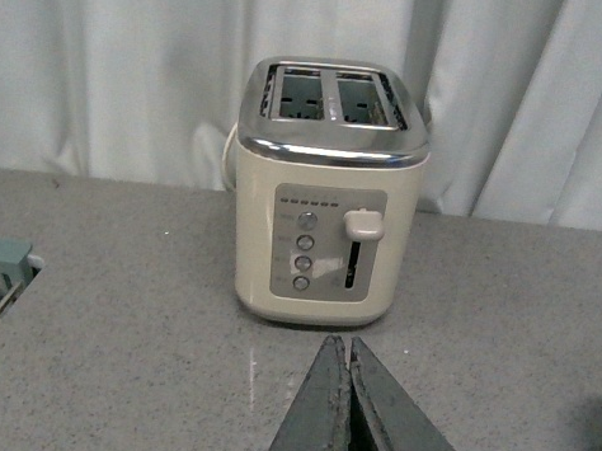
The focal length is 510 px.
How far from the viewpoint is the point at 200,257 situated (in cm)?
55.7

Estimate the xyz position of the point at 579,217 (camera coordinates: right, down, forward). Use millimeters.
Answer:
(364, -9, 670)

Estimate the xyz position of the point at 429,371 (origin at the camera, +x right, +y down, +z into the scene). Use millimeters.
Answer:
(113, 128, 438)

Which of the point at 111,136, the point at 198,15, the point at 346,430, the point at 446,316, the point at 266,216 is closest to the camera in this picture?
the point at 346,430

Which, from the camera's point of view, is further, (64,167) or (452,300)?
(64,167)

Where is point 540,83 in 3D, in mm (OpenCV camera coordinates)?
(260, -154, 566)

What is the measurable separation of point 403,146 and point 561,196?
0.377 m

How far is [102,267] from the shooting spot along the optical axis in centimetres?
53.0

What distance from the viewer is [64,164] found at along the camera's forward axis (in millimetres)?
692

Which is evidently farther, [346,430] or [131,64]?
[131,64]

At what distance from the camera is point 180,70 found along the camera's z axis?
0.607 m

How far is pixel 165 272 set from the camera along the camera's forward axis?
0.530 metres

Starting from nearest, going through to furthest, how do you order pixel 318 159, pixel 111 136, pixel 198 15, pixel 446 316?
pixel 318 159, pixel 446 316, pixel 198 15, pixel 111 136

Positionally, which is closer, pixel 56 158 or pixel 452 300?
pixel 452 300

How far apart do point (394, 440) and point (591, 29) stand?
0.594 meters

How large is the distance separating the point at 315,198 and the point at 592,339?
32.4 cm

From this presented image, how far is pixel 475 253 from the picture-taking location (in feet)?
2.007

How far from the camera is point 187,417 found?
37.6 centimetres

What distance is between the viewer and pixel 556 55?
0.550 m

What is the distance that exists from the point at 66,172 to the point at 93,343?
1.145 feet

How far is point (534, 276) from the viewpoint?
1.899 feet

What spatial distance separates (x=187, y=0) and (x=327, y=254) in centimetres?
34.5

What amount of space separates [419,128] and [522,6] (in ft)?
0.800
